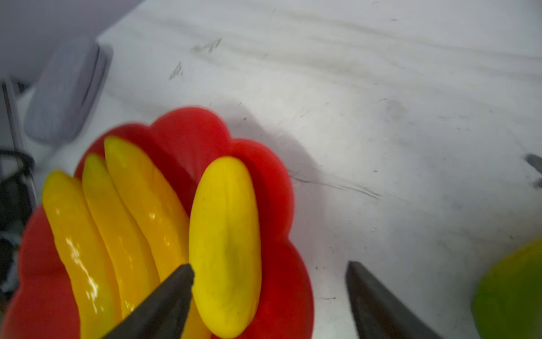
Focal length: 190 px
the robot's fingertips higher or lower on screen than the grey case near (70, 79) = lower
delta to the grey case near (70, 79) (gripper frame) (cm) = 26.1 to the left, 6.8 up and 21.6 forward
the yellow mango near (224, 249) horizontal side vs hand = left
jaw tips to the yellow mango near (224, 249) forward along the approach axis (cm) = 2.9
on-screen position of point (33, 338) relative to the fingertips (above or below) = below
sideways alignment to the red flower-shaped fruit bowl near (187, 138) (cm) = 7.5 to the left
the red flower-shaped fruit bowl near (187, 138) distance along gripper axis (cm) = 11.3
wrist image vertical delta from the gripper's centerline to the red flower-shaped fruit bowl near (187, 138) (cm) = 2.6 up
